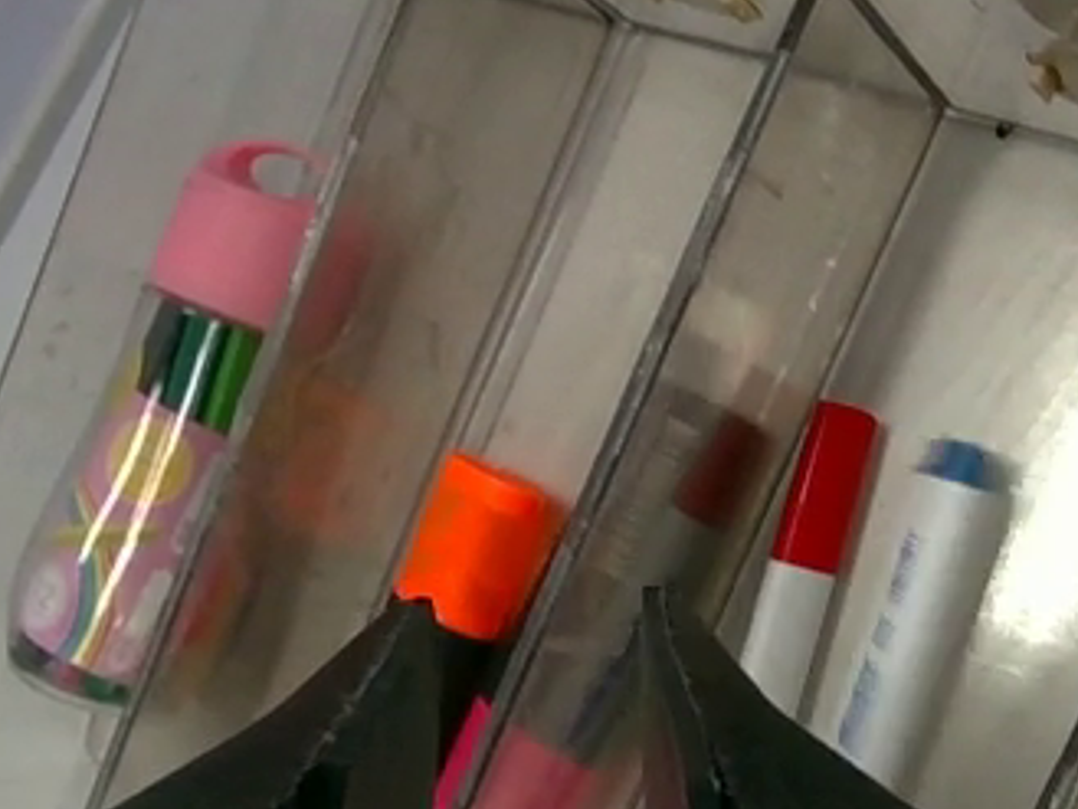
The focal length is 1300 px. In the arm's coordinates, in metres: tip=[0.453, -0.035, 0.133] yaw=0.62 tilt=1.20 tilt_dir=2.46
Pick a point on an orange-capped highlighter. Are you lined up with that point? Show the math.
Orange-capped highlighter: at (493, 522)
Spot straight below the gripper: (876, 683)
Gap right in the picture ≈ -0.073 m
Gap up in the picture ≈ 0.035 m
Picture right, in the arm's axes = (cos(yaw), sin(yaw)) = (cos(0.62), sin(0.62)) = (0.814, 0.581)
Picture up, in the arm's axes = (-sin(yaw), cos(yaw)) = (-0.581, 0.814)
Move = gap right * picture right + gap up * picture up = -0.073 * (0.814, 0.581) + 0.035 * (-0.581, 0.814) = (-0.080, -0.014) m
Goal = tip + move = (0.453, -0.035) + (-0.080, -0.014) = (0.373, -0.049) m
Length of the move = sqrt((-0.080)^2 + (-0.014)^2) = 0.081 m
Lined up (within 0.02 m)? 0.081 >= 0.02, so no
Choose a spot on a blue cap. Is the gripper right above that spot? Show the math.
Blue cap: at (964, 463)
Spot straight below the gripper: (876, 683)
Gap right in the picture ≈ 0.019 m
Gap up in the picture ≈ 0.037 m
Picture right, in the arm's axes = (cos(yaw), sin(yaw)) = (cos(0.62), sin(0.62)) = (0.814, 0.581)
Picture up, in the arm's axes = (-sin(yaw), cos(yaw)) = (-0.581, 0.814)
Move = gap right * picture right + gap up * picture up = 0.019 * (0.814, 0.581) + 0.037 * (-0.581, 0.814) = (-0.006, 0.041) m
Goal = tip + move = (0.453, -0.035) + (-0.006, 0.041) = (0.447, 0.006) m
Length of the move = sqrt((-0.006)^2 + 0.041^2) = 0.041 m
Lined up (within 0.02 m)? 0.041 >= 0.02, so no
